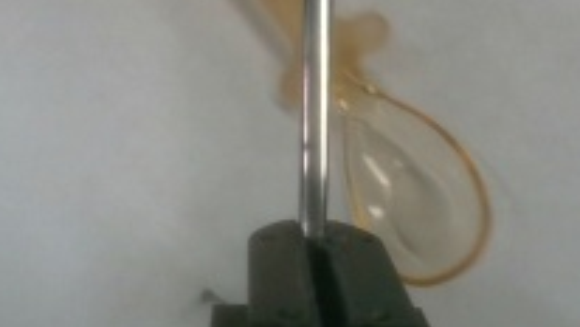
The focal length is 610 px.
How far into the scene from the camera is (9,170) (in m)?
0.140

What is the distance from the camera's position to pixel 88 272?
134 mm

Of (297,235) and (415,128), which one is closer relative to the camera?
(297,235)

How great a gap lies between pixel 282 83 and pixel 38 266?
7.1cm

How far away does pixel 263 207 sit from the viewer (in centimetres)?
14.0

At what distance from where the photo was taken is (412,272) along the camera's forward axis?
0.137 m

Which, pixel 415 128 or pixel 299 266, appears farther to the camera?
pixel 415 128

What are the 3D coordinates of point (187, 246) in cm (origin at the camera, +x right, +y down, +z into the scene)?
(-2.3, 1.9, 13.7)

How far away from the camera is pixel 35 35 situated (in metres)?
0.149

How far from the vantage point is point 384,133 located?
145 millimetres

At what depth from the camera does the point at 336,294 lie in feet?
0.270

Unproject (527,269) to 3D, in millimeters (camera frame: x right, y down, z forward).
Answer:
(53, 24, 138)

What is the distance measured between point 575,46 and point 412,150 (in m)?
0.047

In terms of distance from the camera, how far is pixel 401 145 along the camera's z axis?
0.145m

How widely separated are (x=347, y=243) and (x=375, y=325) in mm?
22

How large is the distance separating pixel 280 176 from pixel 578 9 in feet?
0.271

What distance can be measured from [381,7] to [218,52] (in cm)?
4.1

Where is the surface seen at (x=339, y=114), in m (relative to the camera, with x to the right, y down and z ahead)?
(0.011, -0.011, 0.146)

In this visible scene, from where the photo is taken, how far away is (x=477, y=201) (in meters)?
0.142

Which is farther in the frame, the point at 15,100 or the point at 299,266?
the point at 15,100
